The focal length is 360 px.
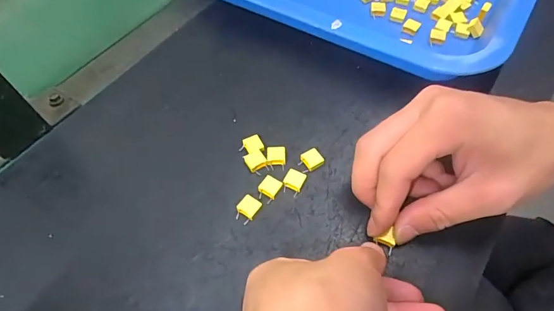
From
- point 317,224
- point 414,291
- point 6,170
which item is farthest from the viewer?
point 6,170

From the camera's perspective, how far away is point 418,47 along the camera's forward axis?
325 mm

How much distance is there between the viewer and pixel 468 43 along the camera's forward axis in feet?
1.064

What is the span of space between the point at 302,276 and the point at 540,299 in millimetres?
307

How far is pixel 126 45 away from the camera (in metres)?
0.340

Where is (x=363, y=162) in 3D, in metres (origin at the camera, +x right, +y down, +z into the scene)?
(0.053, 0.004, 0.222)

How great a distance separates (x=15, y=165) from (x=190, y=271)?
0.539 ft

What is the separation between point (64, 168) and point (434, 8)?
1.139 feet

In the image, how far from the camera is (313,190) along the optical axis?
9.98 inches

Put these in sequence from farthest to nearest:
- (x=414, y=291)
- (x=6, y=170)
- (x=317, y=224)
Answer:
(x=6, y=170) → (x=317, y=224) → (x=414, y=291)

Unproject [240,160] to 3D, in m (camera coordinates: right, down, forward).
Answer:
(-0.027, 0.004, 0.271)

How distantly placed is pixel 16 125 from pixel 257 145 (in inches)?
7.01

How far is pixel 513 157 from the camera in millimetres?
196

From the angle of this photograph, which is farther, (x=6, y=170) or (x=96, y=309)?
(x=6, y=170)

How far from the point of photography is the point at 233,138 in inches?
11.08

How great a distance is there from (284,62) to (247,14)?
75 millimetres

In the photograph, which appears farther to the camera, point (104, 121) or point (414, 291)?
point (104, 121)

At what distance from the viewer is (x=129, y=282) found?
0.226 metres

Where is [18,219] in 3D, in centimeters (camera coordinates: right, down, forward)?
(-17.6, 4.3, 24.7)

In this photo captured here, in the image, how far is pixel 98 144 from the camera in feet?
0.946

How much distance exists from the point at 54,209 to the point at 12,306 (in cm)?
6.4

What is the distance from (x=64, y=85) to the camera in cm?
31.1

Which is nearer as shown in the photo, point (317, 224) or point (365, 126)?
point (317, 224)
